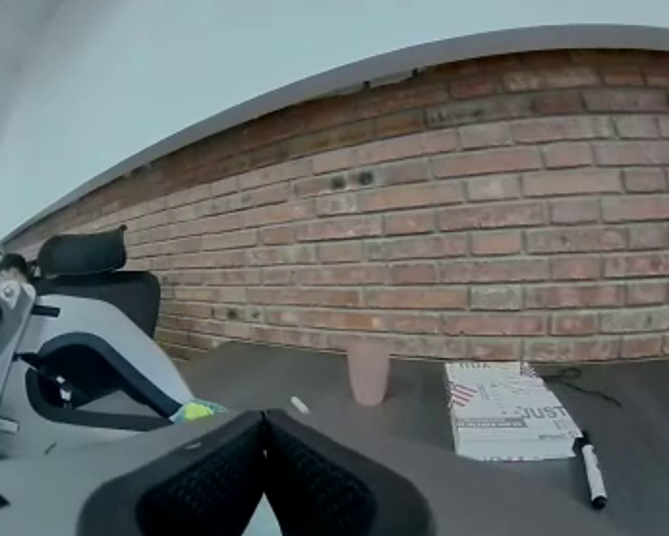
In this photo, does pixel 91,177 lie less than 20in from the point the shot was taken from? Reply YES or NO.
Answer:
NO
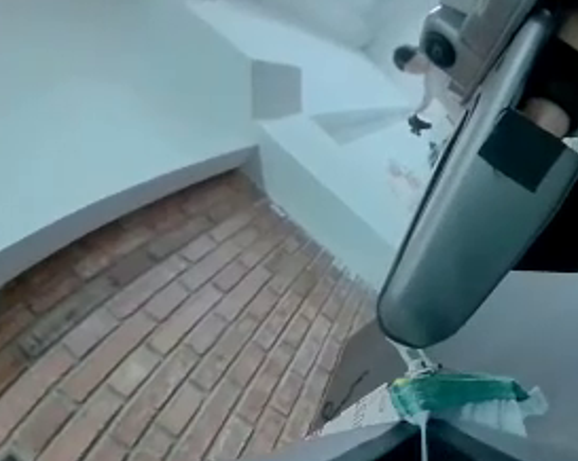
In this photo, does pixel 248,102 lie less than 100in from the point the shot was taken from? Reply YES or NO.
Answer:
YES
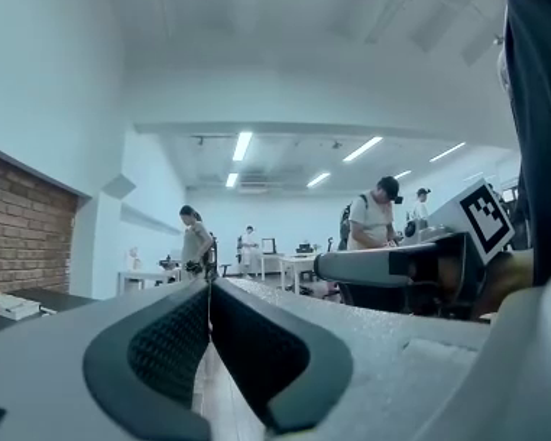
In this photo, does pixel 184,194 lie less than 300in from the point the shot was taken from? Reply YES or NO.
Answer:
YES
